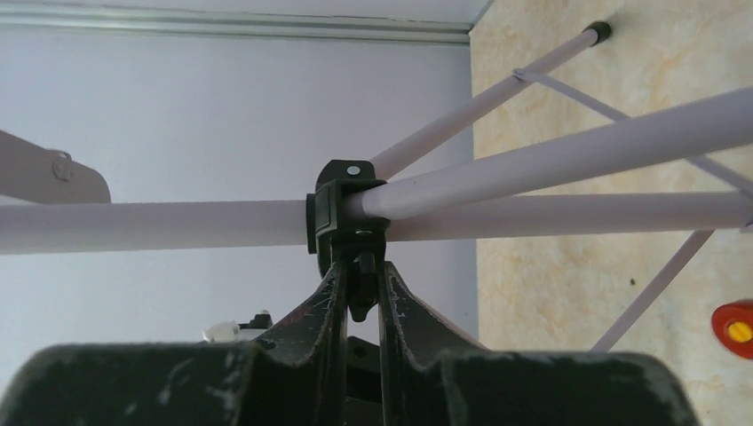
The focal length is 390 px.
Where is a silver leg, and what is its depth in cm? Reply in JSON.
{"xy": [693, 129], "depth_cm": 9.1}
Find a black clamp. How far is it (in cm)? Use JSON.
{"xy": [346, 237], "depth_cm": 14.5}
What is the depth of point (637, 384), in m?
0.032
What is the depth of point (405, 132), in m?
0.692
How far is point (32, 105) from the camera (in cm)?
61.8
